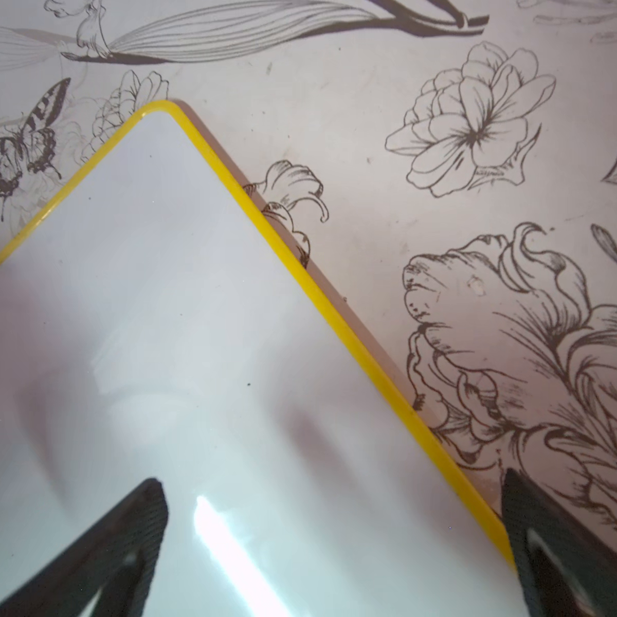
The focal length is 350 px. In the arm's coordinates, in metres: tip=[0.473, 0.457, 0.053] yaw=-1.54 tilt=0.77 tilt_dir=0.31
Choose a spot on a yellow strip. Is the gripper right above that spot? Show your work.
Yellow strip: pixel (418, 429)
Where the gripper would land: (358, 477)
Offset right in the picture: about 0.023 m
Offset up in the picture: about 0.016 m
Picture right, in the arm's axes = (cos(yaw), sin(yaw)) = (cos(-1.54), sin(-1.54)) = (0.031, -1.000)
Picture up, in the arm's axes = (-sin(yaw), cos(yaw)) = (1.000, 0.031)
Move = offset right * picture right + offset up * picture up = 0.023 * (0.031, -1.000) + 0.016 * (1.000, 0.031) = (0.017, -0.023) m
New position = tip + move = (0.473, 0.457) + (0.017, -0.023) = (0.490, 0.434) m
Distance to move = sqrt(0.017^2 + (-0.023)^2) = 0.029 m
Lined up (within 0.02 m)? 0.029 >= 0.02, so no
